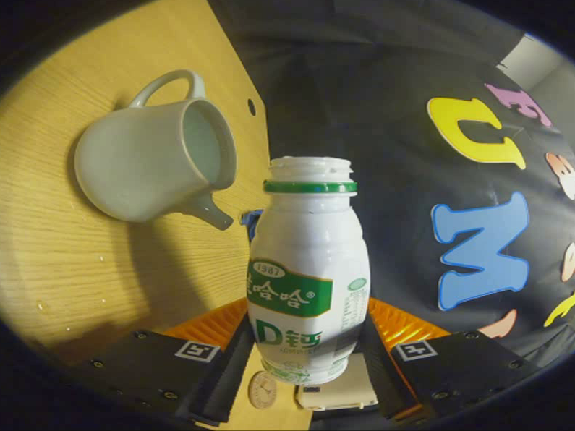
- camera range to the spot at pixel x=138, y=338: 6.2 cm
- camera range to the spot at pixel x=390, y=135: 48.4 cm
- camera range to the spot at pixel x=360, y=111: 51.7 cm
